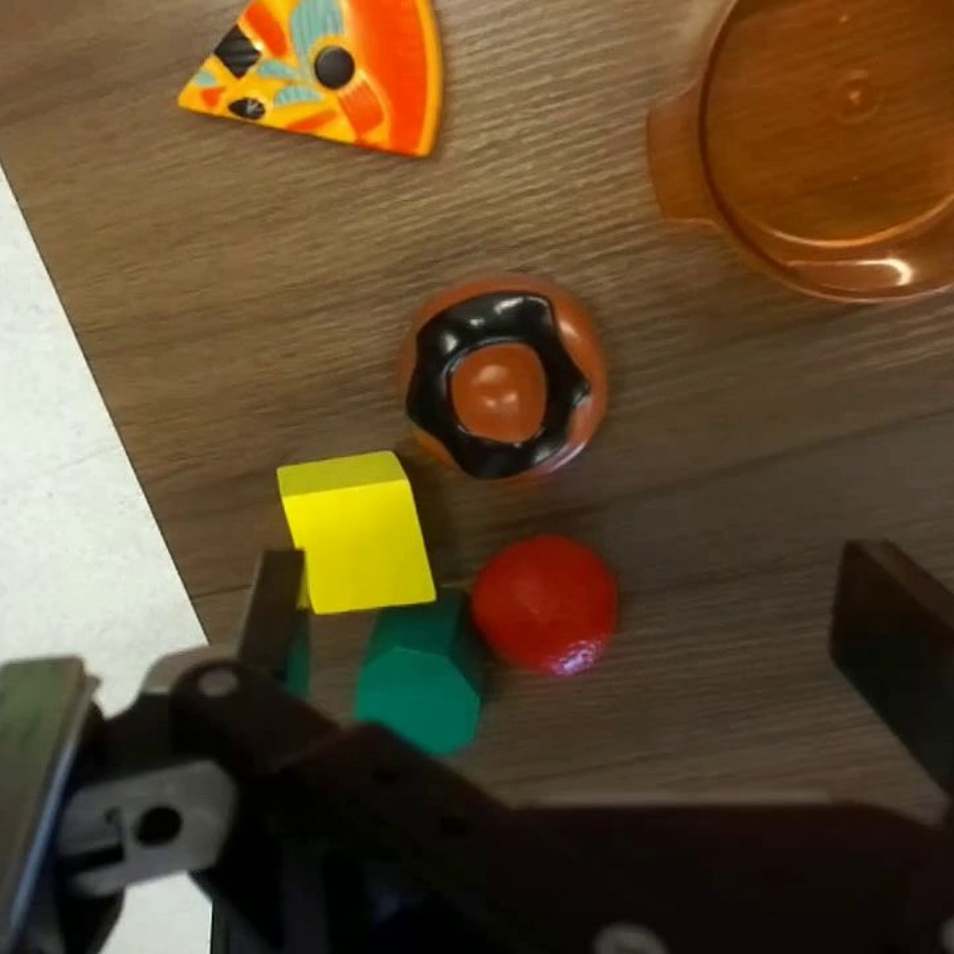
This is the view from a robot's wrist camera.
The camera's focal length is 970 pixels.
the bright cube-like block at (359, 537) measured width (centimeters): 4
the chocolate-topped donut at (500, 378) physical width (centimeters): 5
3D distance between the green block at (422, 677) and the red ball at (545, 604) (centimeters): 4
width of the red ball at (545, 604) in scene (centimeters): 4
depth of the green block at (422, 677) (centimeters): 28
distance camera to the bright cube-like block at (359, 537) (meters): 0.28
